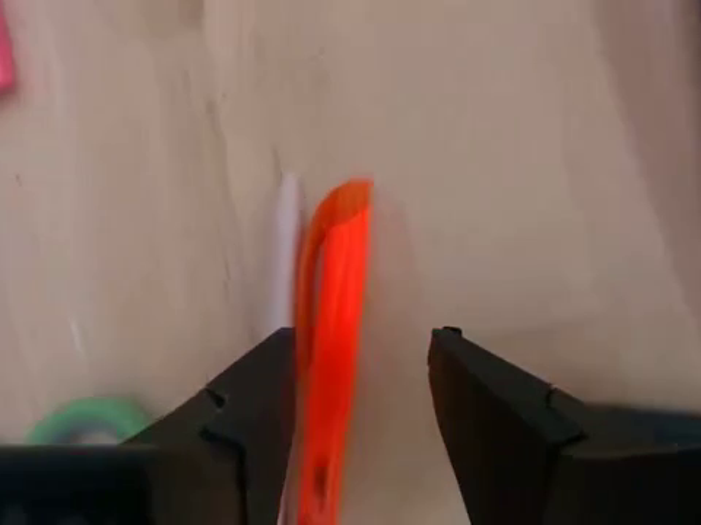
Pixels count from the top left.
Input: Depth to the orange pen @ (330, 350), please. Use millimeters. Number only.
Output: 121
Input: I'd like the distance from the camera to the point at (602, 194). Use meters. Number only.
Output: 0.134
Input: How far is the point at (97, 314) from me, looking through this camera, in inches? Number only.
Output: 5.1
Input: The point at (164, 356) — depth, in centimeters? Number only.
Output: 12.8
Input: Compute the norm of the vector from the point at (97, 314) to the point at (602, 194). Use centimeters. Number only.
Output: 14.4
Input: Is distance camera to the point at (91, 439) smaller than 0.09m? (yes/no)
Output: No
